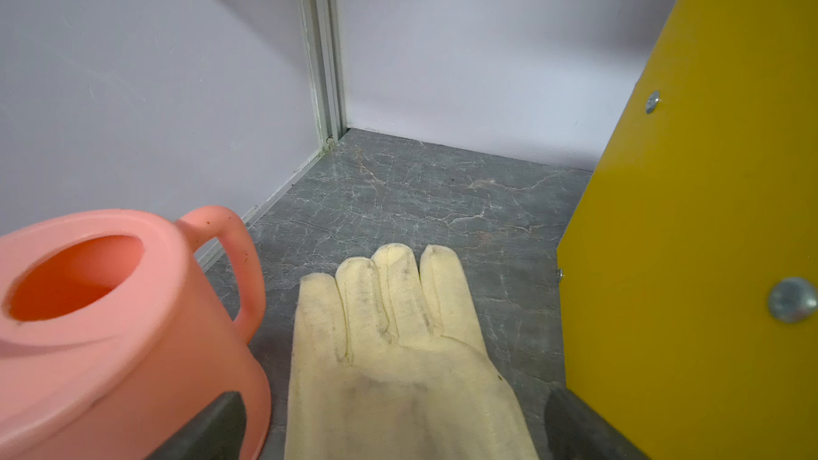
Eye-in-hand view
(1) The cream glove @ (x=401, y=344), left or right of the fingertips, and how much?
Solution: Right 10 mm
(2) Tool tip moves 52 mm along its heading. Still short of the cream glove @ (x=401, y=344) afterwards?
A. Yes
B. No
Solution: A
